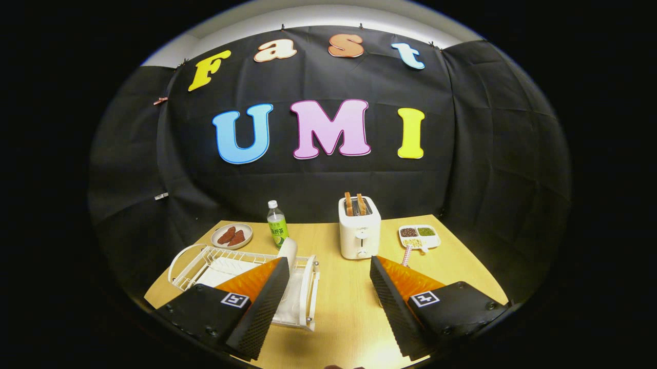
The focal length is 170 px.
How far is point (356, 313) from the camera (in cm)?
28.8
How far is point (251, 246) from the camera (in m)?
0.57
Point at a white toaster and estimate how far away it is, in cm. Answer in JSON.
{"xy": [359, 226], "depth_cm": 44.7}
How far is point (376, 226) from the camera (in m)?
0.45
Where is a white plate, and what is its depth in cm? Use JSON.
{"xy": [240, 227], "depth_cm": 68.2}
